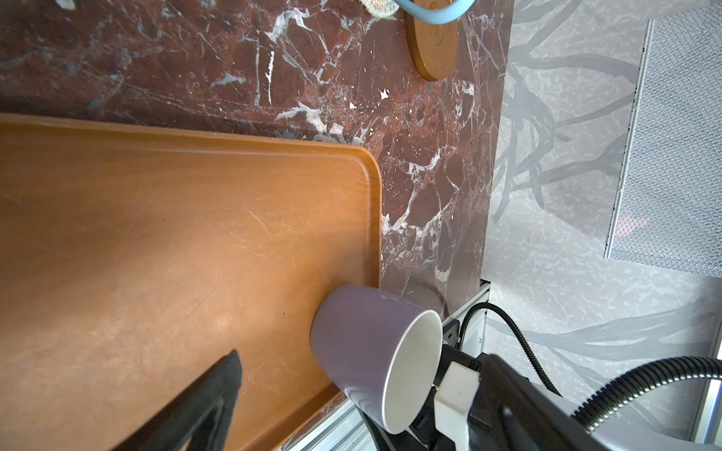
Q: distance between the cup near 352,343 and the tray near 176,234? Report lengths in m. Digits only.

0.135

